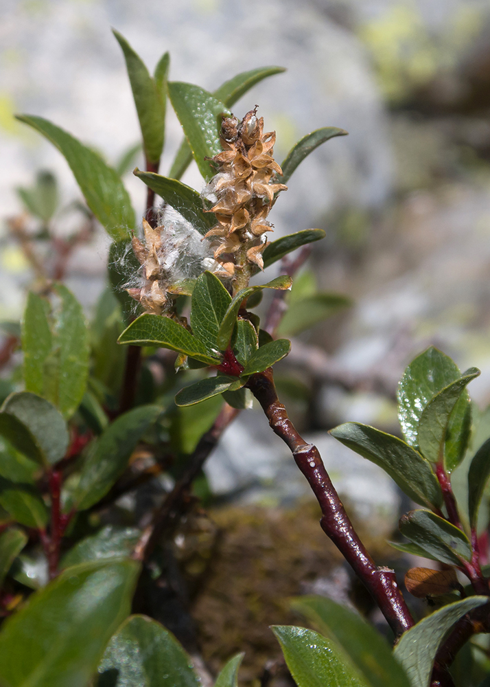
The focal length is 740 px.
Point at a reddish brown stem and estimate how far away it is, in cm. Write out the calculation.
Pixel: (333, 508)
Opposite edges: (255, 376), (403, 631)
Size in pixels = sqrt((403 - 255)^2 + (631 - 376)^2) = 295 px
Physical size ≈ 4.6 cm
Depth = focal length * physical size / size in pixels = 740 * 4.6 / 295 = 11.5 cm
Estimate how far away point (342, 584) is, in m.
0.190
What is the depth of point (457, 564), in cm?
11.8
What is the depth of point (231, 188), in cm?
11.3
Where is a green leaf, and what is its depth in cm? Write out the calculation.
Pixel: (147, 99)
Opposite edges: (114, 29), (159, 159)
Size in pixels = sqrt((159 - 114)^2 + (159 - 29)^2) = 138 px
Physical size ≈ 2.8 cm
Depth = focal length * physical size / size in pixels = 740 * 2.8 / 138 = 15.0 cm
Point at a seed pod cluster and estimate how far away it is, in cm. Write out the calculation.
Pixel: (242, 193)
Opposite edges: (232, 277), (250, 110)
Size in pixels = sqrt((250 - 232)^2 + (277 - 110)^2) = 168 px
Physical size ≈ 2.6 cm
Depth = focal length * physical size / size in pixels = 740 * 2.6 / 168 = 11.5 cm
